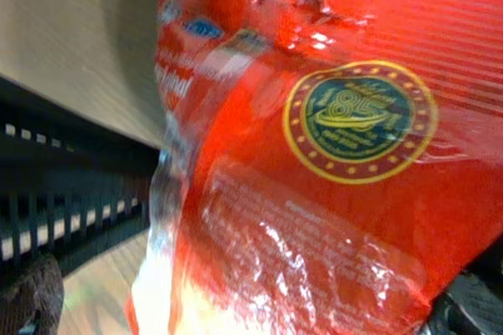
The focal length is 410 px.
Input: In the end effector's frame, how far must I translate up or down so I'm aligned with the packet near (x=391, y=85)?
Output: up by 4.3 cm
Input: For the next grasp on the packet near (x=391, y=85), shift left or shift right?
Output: right
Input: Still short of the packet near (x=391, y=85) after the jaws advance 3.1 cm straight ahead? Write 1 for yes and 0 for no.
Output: 0
